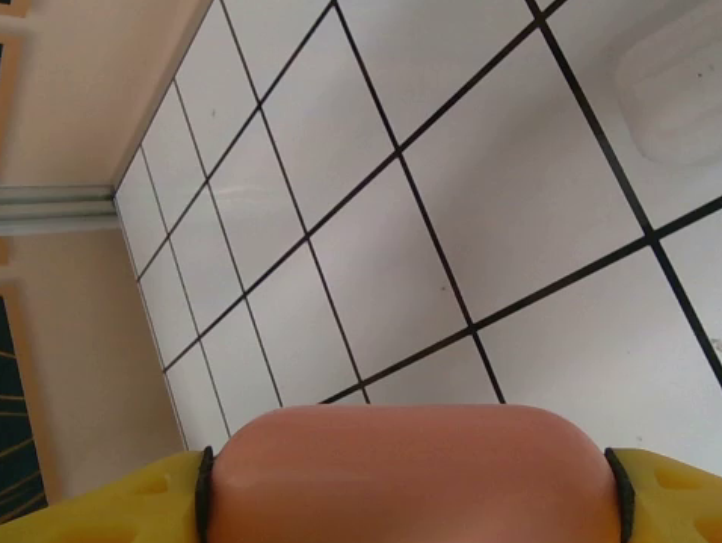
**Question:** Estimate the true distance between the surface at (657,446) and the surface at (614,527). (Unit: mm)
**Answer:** It's about 171 mm.

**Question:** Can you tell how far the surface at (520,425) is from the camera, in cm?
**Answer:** About 8.2 cm.

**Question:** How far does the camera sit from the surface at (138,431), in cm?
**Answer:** I'd say 63.9 cm.

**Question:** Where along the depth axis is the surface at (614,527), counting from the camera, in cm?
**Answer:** Depth: 7.5 cm.

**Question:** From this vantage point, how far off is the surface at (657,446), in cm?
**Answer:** About 22.2 cm.

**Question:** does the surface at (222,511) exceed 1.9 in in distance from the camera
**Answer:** yes

